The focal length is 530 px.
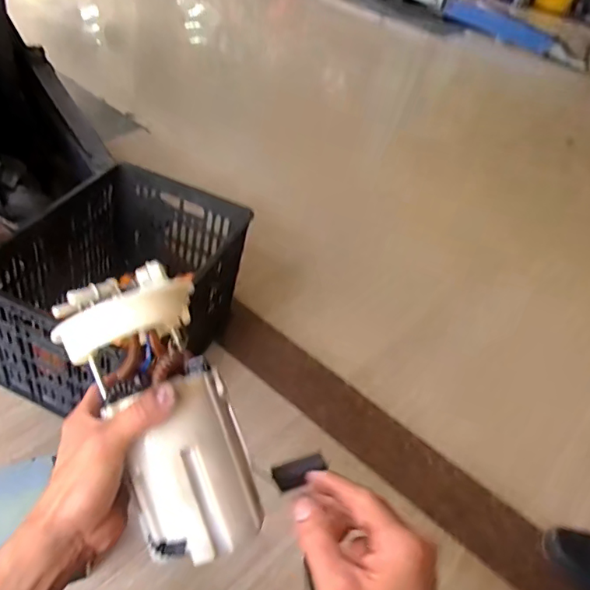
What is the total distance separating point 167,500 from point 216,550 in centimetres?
5.0

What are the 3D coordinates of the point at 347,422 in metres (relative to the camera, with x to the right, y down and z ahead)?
(0.104, 0.269, 1.119)

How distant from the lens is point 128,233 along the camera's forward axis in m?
1.225

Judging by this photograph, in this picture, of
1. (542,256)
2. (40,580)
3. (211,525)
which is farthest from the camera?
(542,256)

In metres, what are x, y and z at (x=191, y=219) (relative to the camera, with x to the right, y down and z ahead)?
(-0.237, -0.165, 1.194)

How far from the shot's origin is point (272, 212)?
158.3 centimetres

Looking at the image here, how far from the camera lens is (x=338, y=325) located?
4.425 ft

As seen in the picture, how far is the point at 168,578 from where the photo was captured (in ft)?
2.551

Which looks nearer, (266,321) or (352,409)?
(352,409)

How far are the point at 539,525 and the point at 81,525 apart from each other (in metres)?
0.960

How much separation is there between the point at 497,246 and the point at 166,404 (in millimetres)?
1511

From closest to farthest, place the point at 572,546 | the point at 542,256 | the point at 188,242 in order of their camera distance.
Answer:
the point at 572,546
the point at 188,242
the point at 542,256

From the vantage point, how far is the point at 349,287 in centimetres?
145.9

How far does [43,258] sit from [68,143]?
594 millimetres

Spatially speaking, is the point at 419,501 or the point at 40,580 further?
the point at 419,501

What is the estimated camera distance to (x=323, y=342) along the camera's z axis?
1.289 meters

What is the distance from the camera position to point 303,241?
1524mm

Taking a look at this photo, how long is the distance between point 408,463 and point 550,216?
1110 millimetres

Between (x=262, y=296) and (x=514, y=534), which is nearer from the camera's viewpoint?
(x=514, y=534)

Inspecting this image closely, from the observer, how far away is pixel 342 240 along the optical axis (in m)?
1.592

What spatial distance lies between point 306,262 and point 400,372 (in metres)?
0.391

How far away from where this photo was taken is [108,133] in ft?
5.630

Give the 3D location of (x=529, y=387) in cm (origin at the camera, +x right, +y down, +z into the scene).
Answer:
(52.7, 22.0, 131.0)
